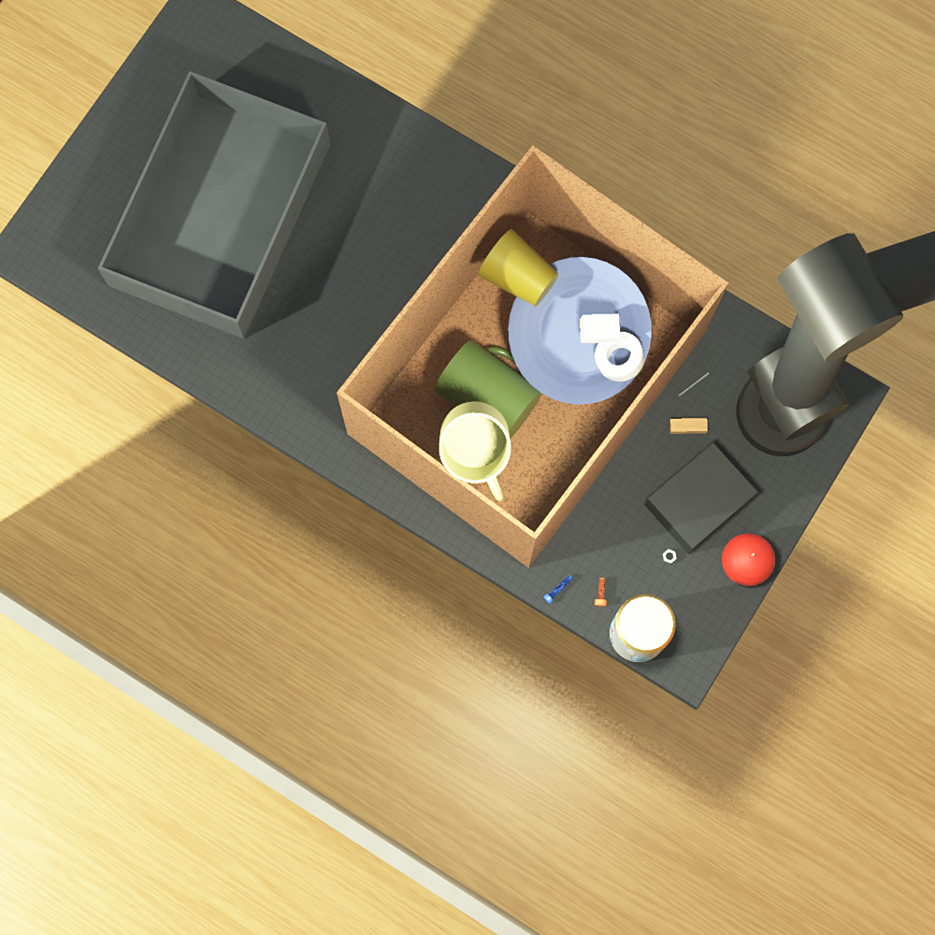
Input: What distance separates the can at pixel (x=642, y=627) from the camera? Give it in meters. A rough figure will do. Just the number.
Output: 2.3
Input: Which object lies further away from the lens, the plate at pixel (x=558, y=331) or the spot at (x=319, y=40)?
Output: spot at (x=319, y=40)
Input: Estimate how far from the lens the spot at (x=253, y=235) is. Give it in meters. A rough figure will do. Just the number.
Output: 2.5
